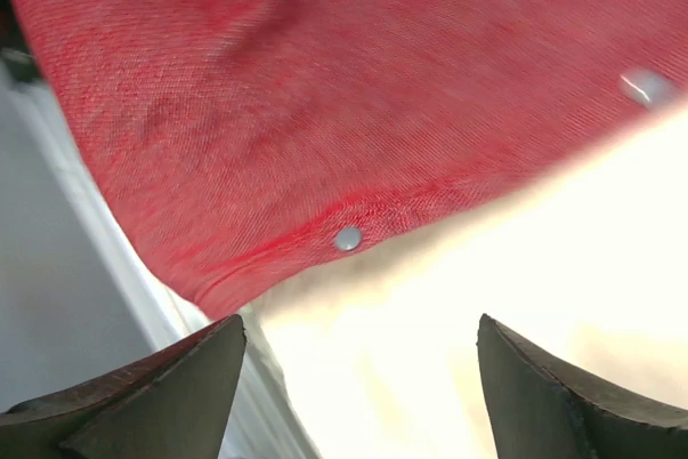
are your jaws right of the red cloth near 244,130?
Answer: yes
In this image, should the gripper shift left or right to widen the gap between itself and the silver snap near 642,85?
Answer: left
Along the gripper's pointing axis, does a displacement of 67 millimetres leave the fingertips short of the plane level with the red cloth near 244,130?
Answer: yes
